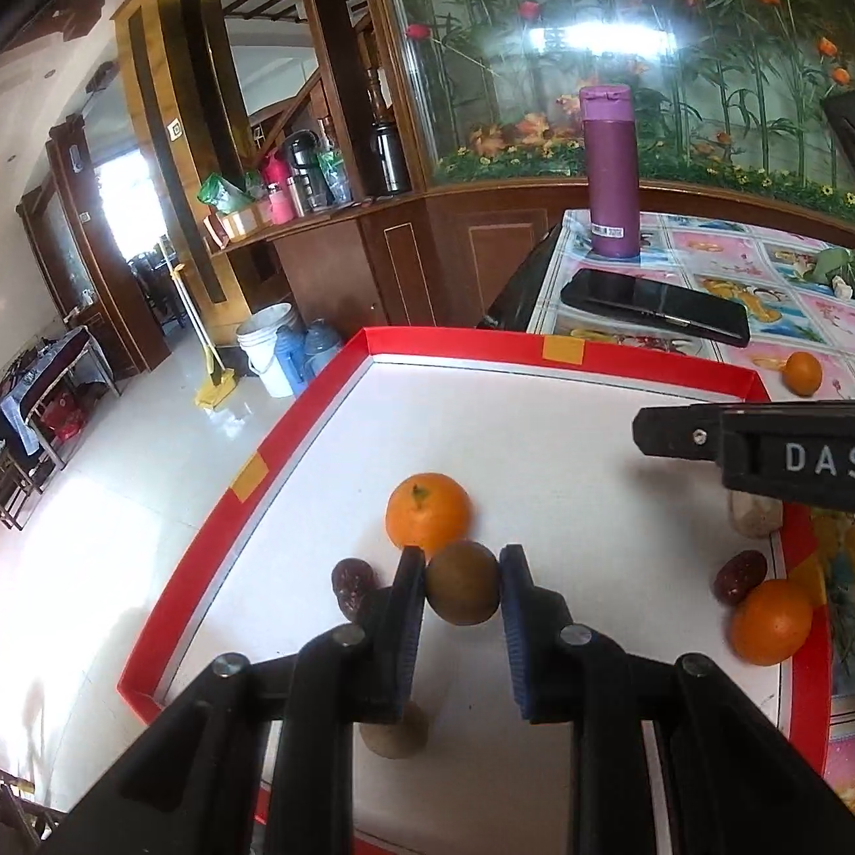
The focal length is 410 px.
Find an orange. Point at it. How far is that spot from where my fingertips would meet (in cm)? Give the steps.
Where the fingertips would meet: at (459, 558), depth ≈ 13.1 cm
Orange: at (427, 512), depth ≈ 14.8 cm
Forward = object depth - fingertip depth = 14.8 - 13.1 = 1.7 cm
Right of the fingertips ≈ -1.2 cm
Down from the fingertips ≈ -1.3 cm
Straight-line distance = √(forward² + right² + down²) = √(1.7² + (-1.2)² + (-1.3)²) = 2.5 cm
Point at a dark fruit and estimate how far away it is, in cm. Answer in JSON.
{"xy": [354, 577], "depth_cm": 14.6}
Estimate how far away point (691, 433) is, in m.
0.119
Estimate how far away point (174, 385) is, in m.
2.266
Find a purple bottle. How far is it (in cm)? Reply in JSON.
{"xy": [610, 141], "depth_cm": 32.3}
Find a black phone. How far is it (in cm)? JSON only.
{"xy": [599, 292], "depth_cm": 32.0}
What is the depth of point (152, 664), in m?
0.120
